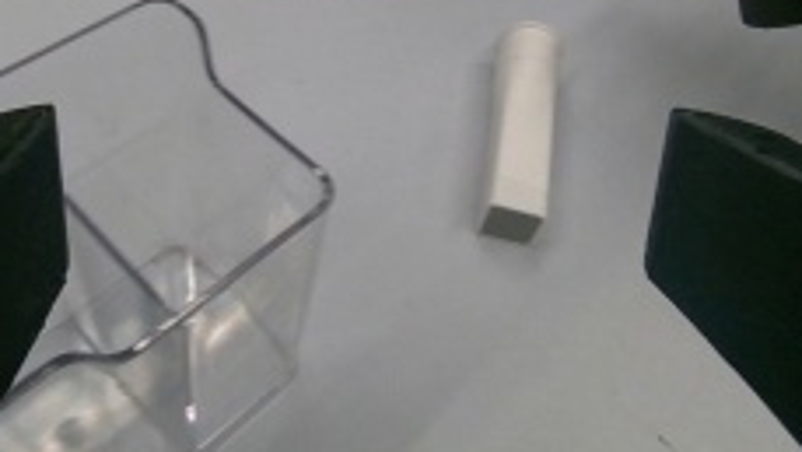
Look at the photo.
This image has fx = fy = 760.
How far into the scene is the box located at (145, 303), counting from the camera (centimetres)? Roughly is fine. 15 centimetres.
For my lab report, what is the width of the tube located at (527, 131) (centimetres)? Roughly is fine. 2 centimetres.
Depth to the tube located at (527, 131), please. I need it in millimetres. 268 millimetres.
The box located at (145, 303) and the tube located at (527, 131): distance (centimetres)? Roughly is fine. 16 centimetres.
